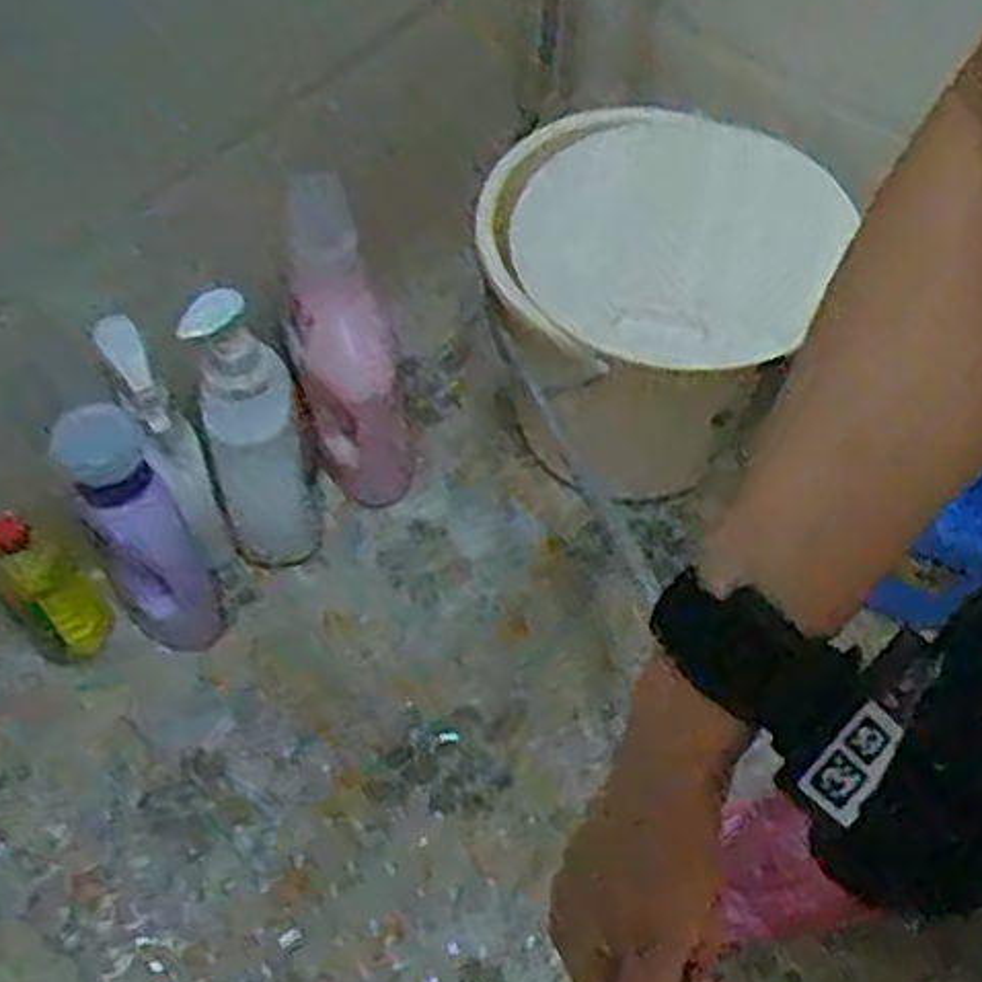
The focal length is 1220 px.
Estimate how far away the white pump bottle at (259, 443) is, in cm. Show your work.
Opposite edges: (216, 288), (287, 566)
Real span ≈ 24.0 cm
Span in the image = √((287 − 216)² + (566 − 288)²) = 287 px
Distance = focal length × real span ÷ span in the image = 1220 × 24.0 ÷ 287 = 102.0 cm
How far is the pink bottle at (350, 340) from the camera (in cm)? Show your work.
Opposite edges: (292, 180), (390, 506)
Real span ≈ 29.3 cm
Span in the image = √((390 − 292)² + (506 − 180)²) = 340 px
Distance = focal length × real span ÷ span in the image = 1220 × 29.3 ÷ 340 = 105.1 cm
